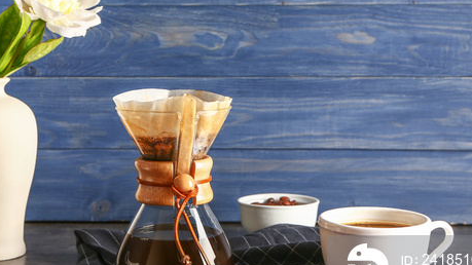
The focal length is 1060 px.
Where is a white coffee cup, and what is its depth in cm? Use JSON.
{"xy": [378, 250], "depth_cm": 111.0}
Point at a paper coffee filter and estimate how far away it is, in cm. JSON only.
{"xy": [167, 119], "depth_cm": 111.1}
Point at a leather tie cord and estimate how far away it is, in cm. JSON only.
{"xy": [180, 212], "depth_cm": 111.4}
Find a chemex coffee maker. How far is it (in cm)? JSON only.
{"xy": [174, 192], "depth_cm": 112.3}
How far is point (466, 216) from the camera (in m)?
1.616
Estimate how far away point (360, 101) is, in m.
1.602
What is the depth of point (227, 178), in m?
1.619
